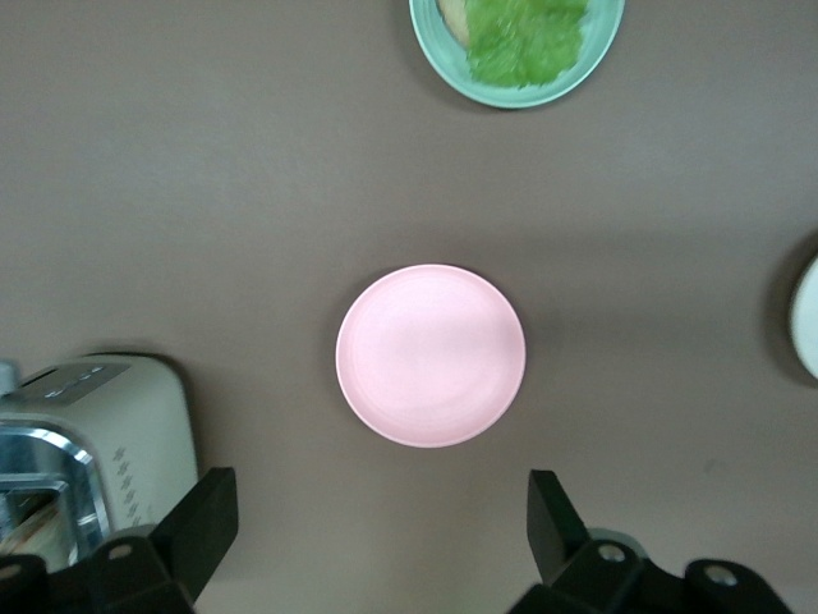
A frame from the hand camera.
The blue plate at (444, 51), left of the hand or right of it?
right
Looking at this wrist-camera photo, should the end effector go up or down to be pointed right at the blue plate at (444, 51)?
up
